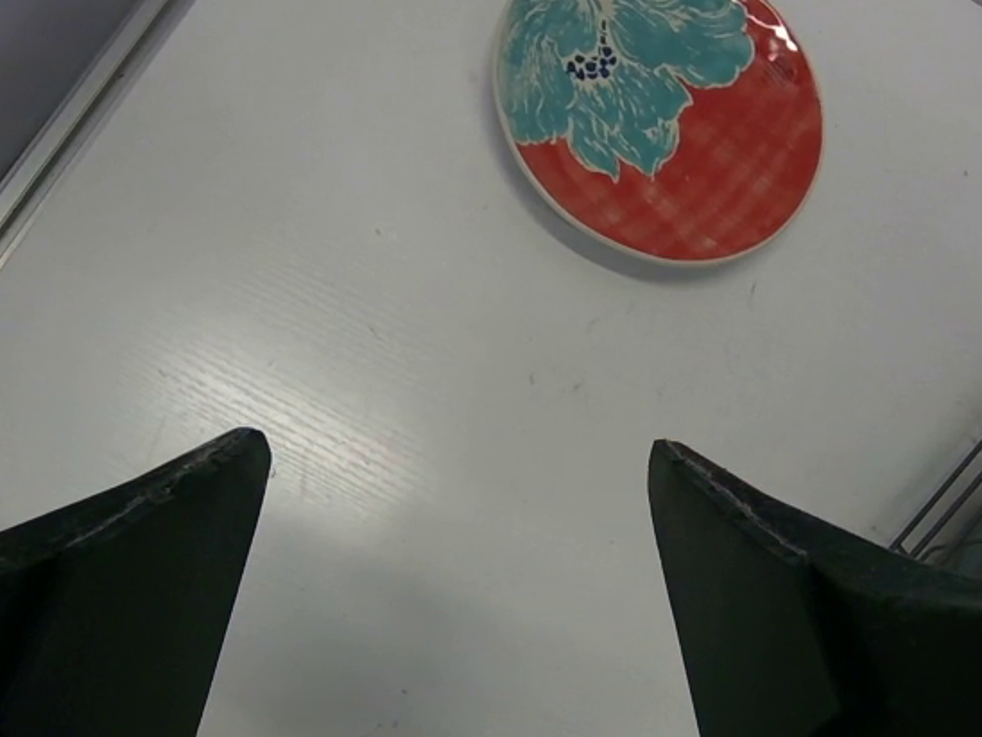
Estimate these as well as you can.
- Relative to the hand, does the patterned plate @ (654, 88) fall on the left or right?
- I'm going with right.
- What is the forward (approach-axis) distance from the jaw tips to the patterned plate @ (654, 88)?
- 328 mm forward.
